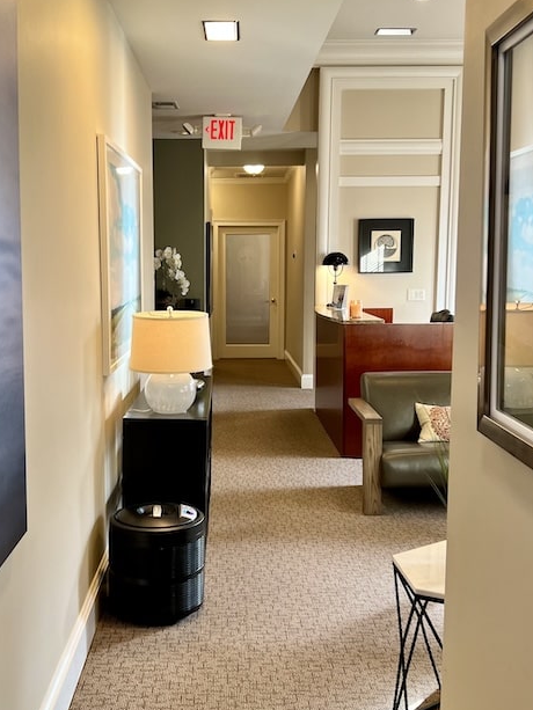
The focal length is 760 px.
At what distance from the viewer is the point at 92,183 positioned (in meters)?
2.86

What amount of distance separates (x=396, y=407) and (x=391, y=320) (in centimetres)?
268

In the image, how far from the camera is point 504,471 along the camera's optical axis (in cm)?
144

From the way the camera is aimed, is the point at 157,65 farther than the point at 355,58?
No

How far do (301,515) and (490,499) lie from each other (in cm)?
301

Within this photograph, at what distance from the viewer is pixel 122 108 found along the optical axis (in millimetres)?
3684

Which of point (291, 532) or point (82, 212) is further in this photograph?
point (291, 532)

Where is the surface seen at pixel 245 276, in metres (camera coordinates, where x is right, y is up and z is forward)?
(-0.33, 1.18, 11.39)

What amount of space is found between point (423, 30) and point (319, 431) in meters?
3.48

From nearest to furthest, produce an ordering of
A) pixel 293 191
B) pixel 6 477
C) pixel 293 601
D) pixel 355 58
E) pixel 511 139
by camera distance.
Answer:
pixel 511 139 → pixel 6 477 → pixel 293 601 → pixel 355 58 → pixel 293 191

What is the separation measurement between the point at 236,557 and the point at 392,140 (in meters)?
4.75

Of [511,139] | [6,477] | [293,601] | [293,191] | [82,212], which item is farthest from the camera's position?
[293,191]

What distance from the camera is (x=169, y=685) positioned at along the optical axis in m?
2.63

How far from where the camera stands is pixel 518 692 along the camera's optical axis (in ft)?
4.49

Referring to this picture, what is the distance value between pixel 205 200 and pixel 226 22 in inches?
187

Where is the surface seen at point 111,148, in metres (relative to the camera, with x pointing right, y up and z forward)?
(-0.66, 0.88, 3.24)

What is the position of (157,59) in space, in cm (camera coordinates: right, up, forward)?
(-61, 164, 420)

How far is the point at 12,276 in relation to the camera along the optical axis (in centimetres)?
167

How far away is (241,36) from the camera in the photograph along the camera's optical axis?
12.2ft

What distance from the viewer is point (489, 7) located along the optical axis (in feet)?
4.87

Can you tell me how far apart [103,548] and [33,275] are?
166 centimetres

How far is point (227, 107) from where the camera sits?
5.66 metres

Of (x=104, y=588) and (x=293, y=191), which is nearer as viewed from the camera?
(x=104, y=588)
